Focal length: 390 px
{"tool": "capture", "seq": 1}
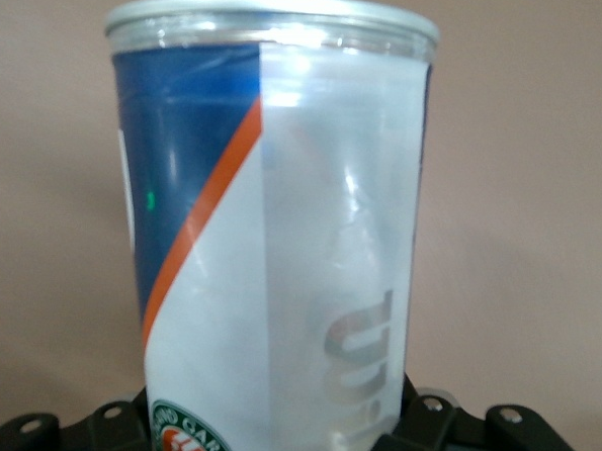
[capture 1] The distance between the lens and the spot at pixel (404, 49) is 93 mm.
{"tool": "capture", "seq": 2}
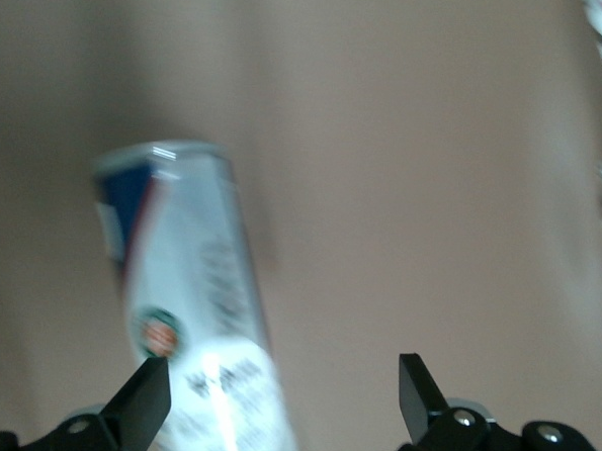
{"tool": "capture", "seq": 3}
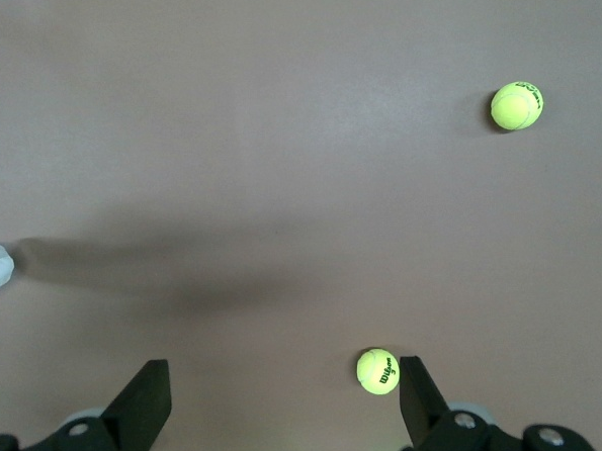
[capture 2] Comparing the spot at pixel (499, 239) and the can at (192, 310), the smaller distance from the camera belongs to the can at (192, 310).
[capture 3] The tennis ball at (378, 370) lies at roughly 603 mm from the camera.
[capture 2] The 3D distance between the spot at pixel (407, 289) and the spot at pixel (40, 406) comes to 254 mm.
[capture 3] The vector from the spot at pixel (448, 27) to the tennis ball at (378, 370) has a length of 528 mm.
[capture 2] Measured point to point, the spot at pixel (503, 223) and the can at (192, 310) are 268 mm apart.
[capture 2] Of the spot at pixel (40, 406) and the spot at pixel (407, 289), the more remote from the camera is the spot at pixel (407, 289).
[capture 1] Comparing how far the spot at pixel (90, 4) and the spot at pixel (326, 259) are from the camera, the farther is the spot at pixel (90, 4).
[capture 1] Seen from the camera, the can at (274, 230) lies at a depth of 90 mm.
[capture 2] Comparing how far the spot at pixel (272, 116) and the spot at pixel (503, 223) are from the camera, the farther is the spot at pixel (503, 223).
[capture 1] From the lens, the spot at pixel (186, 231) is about 91 mm away.
